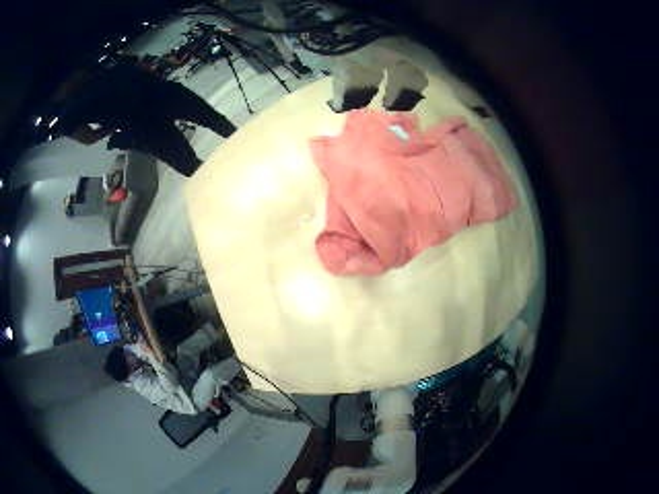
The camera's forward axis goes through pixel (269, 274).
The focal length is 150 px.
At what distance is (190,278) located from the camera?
5.615 ft

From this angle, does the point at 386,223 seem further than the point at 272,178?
No

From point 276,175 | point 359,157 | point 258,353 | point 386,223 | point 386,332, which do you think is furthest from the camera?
point 258,353

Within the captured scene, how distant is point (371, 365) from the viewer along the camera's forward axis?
0.875ft

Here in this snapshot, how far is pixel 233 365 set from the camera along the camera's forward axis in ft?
3.568

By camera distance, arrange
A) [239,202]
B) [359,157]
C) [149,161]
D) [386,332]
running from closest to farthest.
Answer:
[359,157]
[386,332]
[239,202]
[149,161]

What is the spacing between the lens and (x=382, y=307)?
0.815 ft

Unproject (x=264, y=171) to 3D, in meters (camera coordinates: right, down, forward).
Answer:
(-0.012, -0.239, 0.320)

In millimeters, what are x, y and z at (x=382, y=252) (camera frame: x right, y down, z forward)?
(122, -24, 144)

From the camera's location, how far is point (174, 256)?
190.8 cm

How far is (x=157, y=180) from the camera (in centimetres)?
200.3

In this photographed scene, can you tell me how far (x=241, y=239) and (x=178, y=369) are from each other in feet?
4.458

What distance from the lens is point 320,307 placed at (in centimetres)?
31.0

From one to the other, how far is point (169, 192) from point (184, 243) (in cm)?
90.6

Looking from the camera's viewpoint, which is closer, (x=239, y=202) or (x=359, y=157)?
(x=359, y=157)

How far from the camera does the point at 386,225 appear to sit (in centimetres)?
15.0

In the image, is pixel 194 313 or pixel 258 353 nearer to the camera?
pixel 258 353

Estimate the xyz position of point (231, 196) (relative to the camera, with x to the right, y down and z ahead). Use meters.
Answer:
(-0.101, -0.206, 0.376)

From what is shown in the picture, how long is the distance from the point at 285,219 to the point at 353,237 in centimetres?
14.7

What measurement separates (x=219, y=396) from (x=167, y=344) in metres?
0.906

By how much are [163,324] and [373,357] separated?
211.9 cm

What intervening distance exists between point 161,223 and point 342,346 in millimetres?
2682

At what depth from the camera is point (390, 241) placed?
0.472 feet
